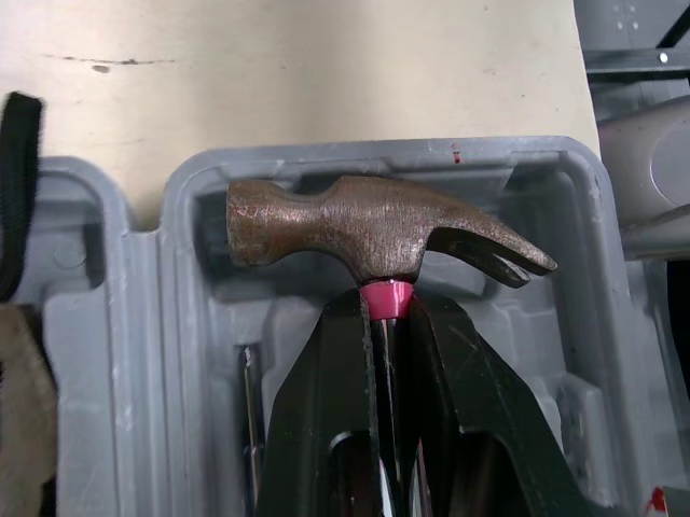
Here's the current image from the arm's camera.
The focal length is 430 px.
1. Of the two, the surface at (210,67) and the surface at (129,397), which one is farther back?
surface at (210,67)
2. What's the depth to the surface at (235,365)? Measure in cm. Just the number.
10.9
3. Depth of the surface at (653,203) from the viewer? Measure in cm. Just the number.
22.7
